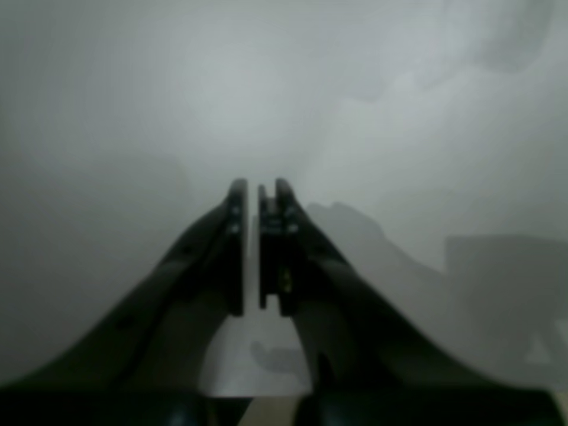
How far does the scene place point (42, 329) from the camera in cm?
20.2

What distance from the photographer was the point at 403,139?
0.15 metres

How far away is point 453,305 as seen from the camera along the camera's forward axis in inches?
5.99

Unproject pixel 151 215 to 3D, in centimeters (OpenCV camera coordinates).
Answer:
(-7.4, 0.1, 17.3)

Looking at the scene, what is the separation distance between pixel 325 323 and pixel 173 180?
0.12 meters

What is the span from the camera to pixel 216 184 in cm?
16.3

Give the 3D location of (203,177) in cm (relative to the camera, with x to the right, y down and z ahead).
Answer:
(-4.2, -1.8, 16.4)

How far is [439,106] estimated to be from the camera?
14.1cm

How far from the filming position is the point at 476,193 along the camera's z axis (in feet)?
0.47

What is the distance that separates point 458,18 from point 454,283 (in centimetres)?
11.1

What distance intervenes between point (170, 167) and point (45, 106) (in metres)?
0.09

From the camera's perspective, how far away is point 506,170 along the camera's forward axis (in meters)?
0.14

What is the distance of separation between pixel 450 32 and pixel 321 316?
128 mm

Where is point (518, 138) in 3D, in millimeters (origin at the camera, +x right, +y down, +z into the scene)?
(95, -30, 138)

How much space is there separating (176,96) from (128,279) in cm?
10.8

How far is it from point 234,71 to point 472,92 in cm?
10.3

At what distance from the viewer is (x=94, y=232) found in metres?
0.18

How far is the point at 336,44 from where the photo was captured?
0.14 metres
